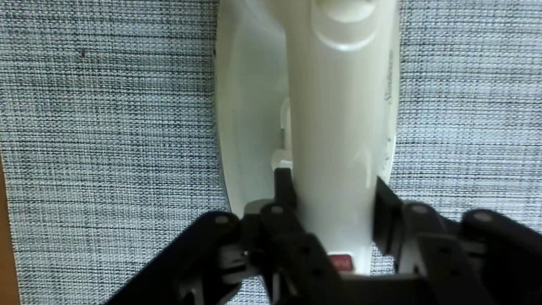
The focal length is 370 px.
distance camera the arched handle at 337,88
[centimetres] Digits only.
12.1
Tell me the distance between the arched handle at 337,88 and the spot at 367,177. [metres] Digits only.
0.038
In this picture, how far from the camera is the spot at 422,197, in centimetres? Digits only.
28.1
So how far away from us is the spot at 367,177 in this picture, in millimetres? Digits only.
139
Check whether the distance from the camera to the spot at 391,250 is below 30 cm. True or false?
true
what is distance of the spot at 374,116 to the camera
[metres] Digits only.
0.130
